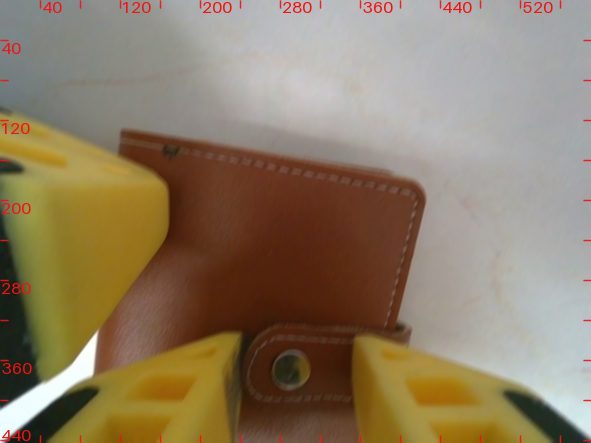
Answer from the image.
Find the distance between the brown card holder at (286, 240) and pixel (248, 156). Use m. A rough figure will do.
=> ~0.02 metres
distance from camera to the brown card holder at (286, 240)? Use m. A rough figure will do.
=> Somewhere near 0.09 metres.
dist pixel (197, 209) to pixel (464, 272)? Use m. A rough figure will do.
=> Roughly 0.08 metres.
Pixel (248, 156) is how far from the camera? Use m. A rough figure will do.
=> The camera is 0.09 metres from pixel (248, 156).
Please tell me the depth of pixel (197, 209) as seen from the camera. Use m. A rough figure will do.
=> Looks like 0.09 metres.
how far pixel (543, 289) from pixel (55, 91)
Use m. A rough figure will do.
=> Approximately 0.15 metres.
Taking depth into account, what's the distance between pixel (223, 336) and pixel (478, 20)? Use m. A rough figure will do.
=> That's roughly 0.10 metres.
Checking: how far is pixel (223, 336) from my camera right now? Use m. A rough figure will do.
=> Around 0.09 metres.
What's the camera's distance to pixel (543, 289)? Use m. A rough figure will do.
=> Depth: 0.10 metres.
